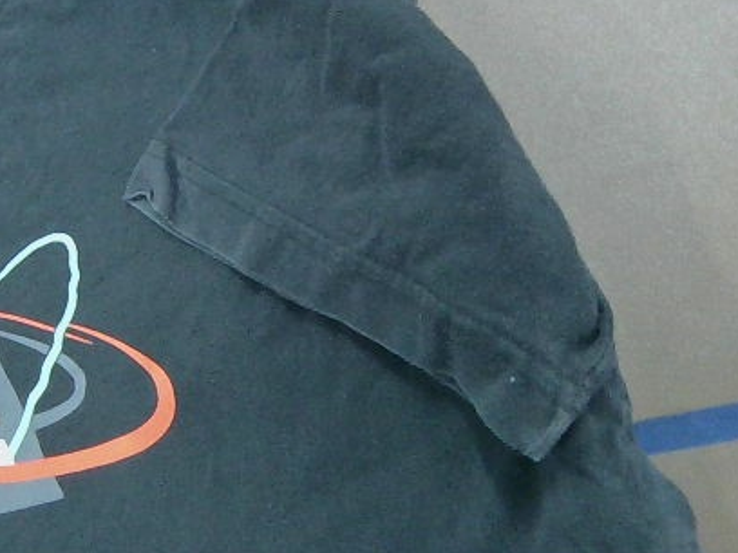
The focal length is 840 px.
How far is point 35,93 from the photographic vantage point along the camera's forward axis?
0.348 meters

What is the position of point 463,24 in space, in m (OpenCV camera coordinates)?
(0.033, -0.087, 0.292)

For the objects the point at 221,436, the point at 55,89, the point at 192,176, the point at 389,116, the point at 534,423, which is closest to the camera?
the point at 534,423

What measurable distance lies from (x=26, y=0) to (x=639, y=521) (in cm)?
32.0

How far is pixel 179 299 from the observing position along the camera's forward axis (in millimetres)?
301

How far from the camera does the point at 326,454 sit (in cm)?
26.8

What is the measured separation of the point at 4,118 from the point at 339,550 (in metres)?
0.232

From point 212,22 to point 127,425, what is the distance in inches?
6.23

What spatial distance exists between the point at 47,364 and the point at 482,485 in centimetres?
17.2

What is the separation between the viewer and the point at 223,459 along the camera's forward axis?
28.1 cm

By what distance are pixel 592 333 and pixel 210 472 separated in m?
0.136

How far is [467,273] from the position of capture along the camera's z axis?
24.1 cm

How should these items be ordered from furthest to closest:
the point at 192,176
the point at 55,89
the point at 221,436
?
the point at 55,89, the point at 192,176, the point at 221,436

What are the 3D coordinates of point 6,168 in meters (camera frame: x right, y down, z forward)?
(-0.153, -0.045, 0.345)

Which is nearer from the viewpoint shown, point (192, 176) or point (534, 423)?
point (534, 423)

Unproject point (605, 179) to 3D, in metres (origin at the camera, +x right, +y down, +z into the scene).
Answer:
(0.073, -0.030, 0.263)

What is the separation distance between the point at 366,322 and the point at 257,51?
113 mm

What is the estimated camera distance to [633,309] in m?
0.251

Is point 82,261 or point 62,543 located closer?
point 62,543

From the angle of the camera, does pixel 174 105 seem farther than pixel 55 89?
No

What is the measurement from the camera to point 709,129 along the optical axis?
0.843 feet

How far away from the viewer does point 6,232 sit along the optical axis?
1.104ft

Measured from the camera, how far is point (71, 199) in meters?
0.329
